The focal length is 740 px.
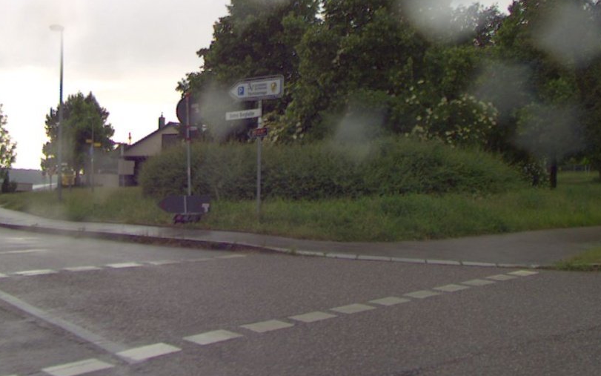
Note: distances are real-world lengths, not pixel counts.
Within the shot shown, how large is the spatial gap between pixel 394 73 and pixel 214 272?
56.7ft

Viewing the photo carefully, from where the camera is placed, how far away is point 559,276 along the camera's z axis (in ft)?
34.7

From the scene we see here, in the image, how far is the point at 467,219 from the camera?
15635 mm

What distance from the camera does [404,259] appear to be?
1170 centimetres

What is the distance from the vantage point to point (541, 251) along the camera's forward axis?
12.9m

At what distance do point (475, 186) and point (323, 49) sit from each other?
28.1ft

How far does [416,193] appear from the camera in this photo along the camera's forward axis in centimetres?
1609

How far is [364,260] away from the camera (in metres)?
11.4

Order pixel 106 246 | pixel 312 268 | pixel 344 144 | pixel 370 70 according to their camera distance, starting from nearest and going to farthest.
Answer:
pixel 312 268, pixel 106 246, pixel 344 144, pixel 370 70

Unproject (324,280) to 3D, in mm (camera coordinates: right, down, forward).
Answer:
(247, 1063, 9116)

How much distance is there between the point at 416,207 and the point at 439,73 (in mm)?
10877

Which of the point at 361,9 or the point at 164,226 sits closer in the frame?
the point at 164,226

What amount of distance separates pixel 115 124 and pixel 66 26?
125 feet

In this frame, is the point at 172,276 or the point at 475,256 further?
the point at 475,256

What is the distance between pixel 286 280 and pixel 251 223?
5.29 m

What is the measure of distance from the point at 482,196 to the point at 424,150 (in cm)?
269

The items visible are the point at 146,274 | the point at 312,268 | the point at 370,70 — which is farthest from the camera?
the point at 370,70

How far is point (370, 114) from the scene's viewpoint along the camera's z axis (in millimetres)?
25014

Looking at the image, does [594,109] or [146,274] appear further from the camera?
[594,109]

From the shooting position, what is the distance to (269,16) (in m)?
32.7

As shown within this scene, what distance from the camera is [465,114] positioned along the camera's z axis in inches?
972

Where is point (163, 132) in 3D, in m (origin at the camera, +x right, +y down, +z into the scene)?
(-12.81, -4.99, 68.28)

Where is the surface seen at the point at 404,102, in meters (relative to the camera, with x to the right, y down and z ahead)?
(3.19, -2.62, 24.56)
